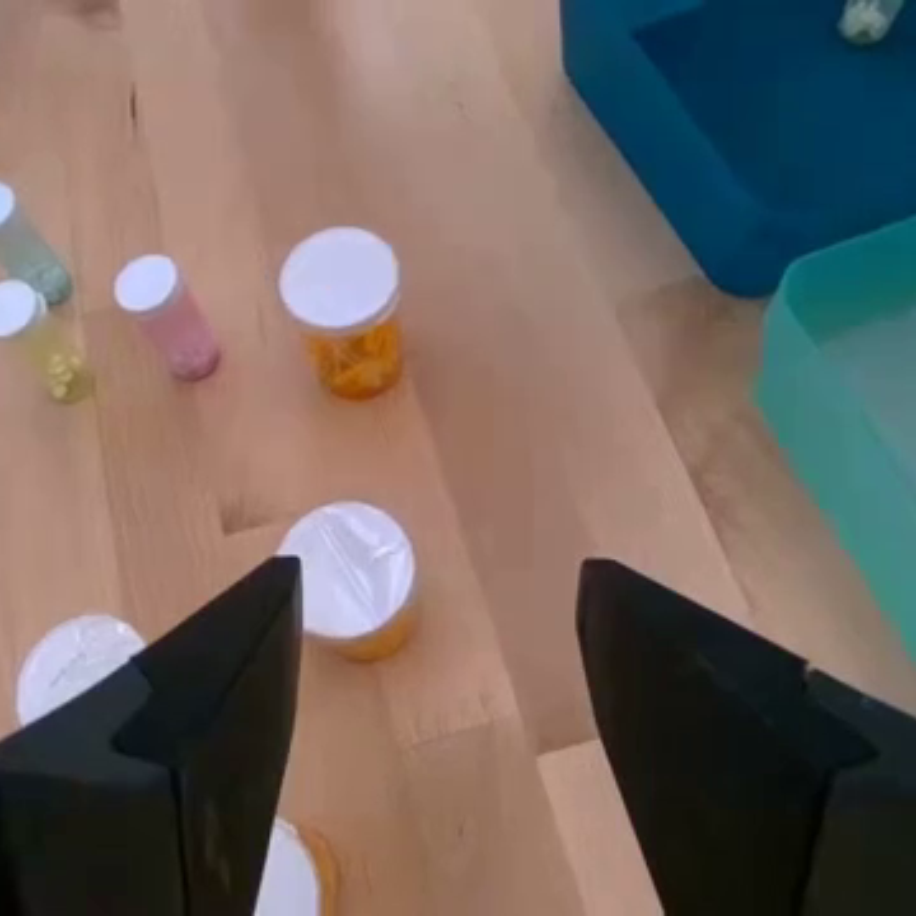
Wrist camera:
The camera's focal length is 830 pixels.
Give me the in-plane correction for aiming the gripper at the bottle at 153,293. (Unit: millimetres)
95 mm left and 3 mm up.
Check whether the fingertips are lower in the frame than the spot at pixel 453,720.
No.
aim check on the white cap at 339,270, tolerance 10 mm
No.
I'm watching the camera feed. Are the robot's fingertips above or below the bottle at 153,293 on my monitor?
Below.
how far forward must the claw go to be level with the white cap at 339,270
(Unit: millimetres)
Approximately 221 mm.
